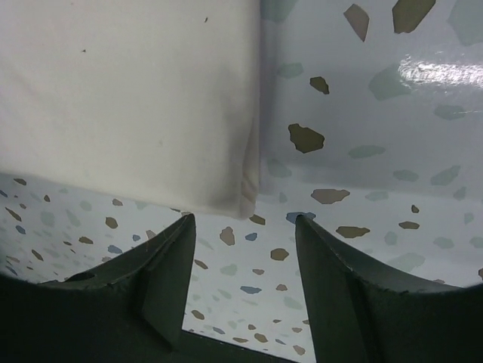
tool tip to the cloth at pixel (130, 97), distance please
I need it in inches.
Answer: 3
